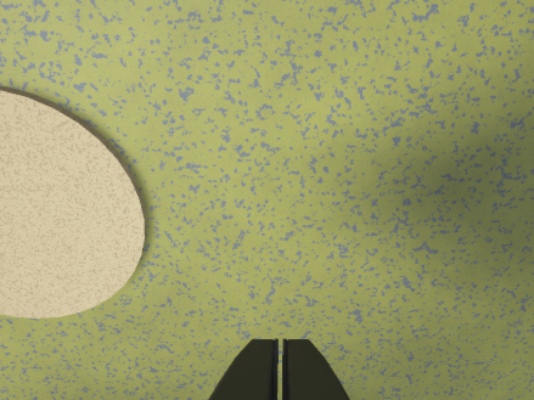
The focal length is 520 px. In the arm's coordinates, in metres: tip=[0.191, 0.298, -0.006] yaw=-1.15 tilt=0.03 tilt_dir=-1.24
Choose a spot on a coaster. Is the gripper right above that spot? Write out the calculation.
Coaster: pixel (18, 203)
Spot straight below the gripper: (277, 193)
Gap right in the picture ≈ -0.091 m
Gap up in the picture ≈ -0.002 m
Picture right, in the arm's axes = (cos(yaw), sin(yaw)) = (cos(-1.15), sin(-1.15)) = (0.408, -0.913)
Picture up, in the arm's axes = (-sin(yaw), cos(yaw)) = (0.913, 0.408)
Move = gap right × picture right + gap up × picture up = -0.091 × (0.408, -0.913) + (-0.002) × (0.913, 0.408) = (-0.039, 0.082) m
Goal = tip + move = (0.191, 0.298) + (-0.039, 0.082) = (0.152, 0.380) m
Length of the move = √((-0.039)² + 0.082²) = 0.091 m
Lined up (within 0.02 m)? 0.091 ≥ 0.02, so no
